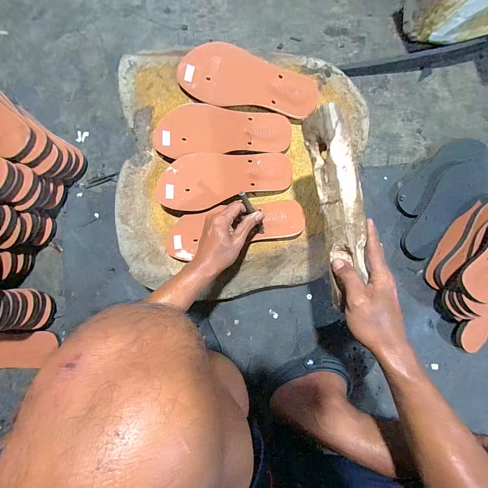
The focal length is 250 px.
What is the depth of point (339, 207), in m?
0.31
